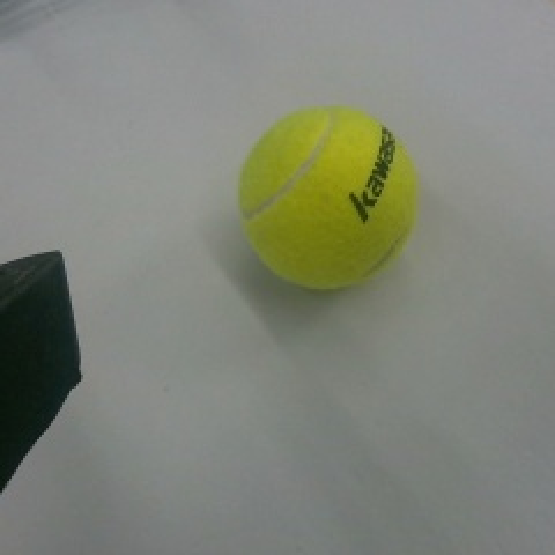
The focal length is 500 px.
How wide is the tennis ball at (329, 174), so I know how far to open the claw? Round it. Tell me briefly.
From the image, the width of the tennis ball at (329, 174) is estimated at 6 centimeters.

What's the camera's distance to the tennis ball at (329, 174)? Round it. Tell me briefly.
Measured from the camera, the tennis ball at (329, 174) is 16 centimeters away.

